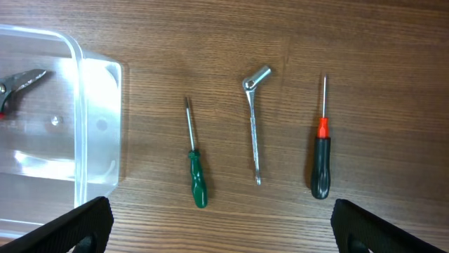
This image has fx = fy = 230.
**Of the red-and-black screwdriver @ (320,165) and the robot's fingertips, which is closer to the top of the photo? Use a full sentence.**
The red-and-black screwdriver @ (320,165) is closer to the top edge than the robot's fingertips.

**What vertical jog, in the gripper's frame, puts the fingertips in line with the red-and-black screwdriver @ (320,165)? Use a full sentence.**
For the arm to point straight at the red-and-black screwdriver @ (320,165), its up/down shift in gripper coordinates is 8.2 cm down.

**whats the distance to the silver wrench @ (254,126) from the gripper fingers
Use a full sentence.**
The gap between the jaw tips and the silver wrench @ (254,126) is about 18.8 cm.

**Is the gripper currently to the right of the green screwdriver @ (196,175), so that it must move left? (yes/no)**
Yes.

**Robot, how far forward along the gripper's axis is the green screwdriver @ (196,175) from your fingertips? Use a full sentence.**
Moving straight along its axis, the tool tip reaches the level of the green screwdriver @ (196,175) after 15.6 cm.

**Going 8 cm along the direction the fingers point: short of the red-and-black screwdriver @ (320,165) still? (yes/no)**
Yes.

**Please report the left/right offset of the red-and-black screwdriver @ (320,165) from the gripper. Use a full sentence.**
The arm's lateral step to align the jaws with the red-and-black screwdriver @ (320,165) is 11.5 cm to the right.

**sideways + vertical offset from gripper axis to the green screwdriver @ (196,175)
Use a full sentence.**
In the tool frame, pointing the fingers straight at the green screwdriver @ (196,175) calls for a shift of 3.2 cm to the left and 9.9 cm down.

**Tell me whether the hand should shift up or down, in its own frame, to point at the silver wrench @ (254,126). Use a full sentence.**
In the gripper frame, pointing straight at the silver wrench @ (254,126) requires the gripper to move down.

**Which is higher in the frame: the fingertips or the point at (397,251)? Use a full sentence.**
The fingertips are higher in the frame.

